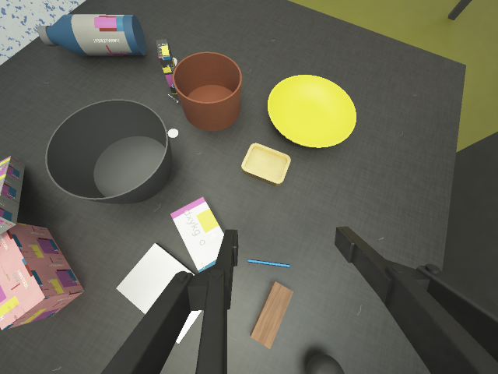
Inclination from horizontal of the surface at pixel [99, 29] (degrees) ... 40°
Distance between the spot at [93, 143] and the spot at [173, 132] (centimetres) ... 11.5 centimetres
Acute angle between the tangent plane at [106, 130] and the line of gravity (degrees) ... 14°
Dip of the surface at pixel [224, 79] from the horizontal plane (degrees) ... 89°
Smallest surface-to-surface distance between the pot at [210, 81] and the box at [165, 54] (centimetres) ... 1.3 centimetres
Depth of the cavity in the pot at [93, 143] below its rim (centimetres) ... 6.5 centimetres
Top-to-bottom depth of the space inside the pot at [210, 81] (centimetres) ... 6.2 centimetres
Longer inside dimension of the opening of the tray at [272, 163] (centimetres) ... 6.0 centimetres
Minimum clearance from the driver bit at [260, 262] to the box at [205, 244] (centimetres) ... 1.7 centimetres
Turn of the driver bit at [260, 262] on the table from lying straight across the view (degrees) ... 7°
